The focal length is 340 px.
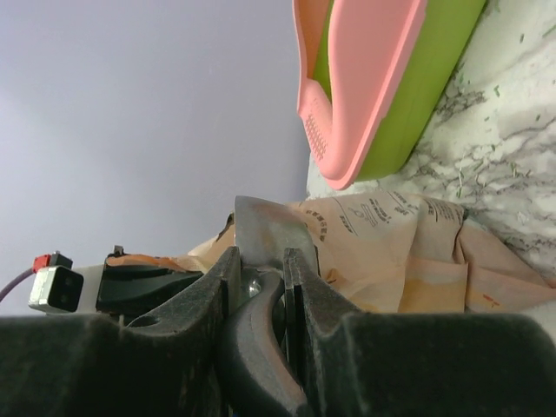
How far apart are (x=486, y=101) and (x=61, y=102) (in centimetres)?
81.9

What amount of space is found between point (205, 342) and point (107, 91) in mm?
840

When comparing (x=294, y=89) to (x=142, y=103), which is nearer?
(x=142, y=103)

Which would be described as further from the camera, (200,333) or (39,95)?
(39,95)

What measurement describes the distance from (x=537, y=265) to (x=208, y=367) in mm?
275

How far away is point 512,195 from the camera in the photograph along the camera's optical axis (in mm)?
280

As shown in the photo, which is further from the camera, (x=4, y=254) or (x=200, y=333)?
(x=4, y=254)

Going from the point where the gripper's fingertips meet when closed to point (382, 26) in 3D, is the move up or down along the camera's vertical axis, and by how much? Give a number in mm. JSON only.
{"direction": "up", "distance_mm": 184}

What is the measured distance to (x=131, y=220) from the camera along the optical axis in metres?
0.823

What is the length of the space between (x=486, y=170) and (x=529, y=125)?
0.167ft

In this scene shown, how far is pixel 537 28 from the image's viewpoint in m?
0.268

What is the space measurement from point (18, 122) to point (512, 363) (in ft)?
3.117

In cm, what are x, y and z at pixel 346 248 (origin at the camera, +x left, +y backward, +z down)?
(-4.2, -21.7, 2.5)

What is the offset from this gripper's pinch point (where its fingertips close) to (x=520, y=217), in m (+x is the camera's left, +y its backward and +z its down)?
(-0.200, -0.122, -0.012)

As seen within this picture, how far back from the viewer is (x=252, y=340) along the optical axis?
3.27 inches

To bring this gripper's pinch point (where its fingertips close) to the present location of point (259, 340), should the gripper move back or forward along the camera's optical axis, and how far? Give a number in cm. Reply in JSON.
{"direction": "back", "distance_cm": 6.6}

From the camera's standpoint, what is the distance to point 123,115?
781 millimetres

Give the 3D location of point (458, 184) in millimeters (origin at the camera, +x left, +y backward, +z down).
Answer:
(-179, -341, -26)

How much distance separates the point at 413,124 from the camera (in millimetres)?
384

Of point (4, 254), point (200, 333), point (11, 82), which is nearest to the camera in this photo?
point (200, 333)

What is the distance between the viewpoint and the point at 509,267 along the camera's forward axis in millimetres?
250

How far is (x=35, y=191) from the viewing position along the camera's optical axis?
0.773 metres

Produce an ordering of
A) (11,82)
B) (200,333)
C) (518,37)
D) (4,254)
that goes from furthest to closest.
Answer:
(4,254) → (11,82) → (518,37) → (200,333)

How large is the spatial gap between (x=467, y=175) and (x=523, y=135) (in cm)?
6.5

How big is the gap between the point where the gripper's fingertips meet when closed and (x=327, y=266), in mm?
71

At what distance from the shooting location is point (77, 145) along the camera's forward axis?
2.536 feet

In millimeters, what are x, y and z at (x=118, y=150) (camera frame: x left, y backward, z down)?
(375, -791, -138)
